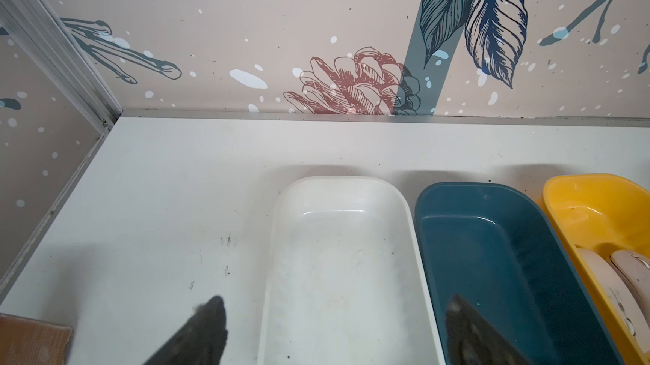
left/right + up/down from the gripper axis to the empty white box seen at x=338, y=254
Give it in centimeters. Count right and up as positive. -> 0.6, -16.2
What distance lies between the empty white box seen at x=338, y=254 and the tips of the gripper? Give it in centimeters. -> 24.4
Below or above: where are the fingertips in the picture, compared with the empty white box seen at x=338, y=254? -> below
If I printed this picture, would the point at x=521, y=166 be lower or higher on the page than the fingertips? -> higher
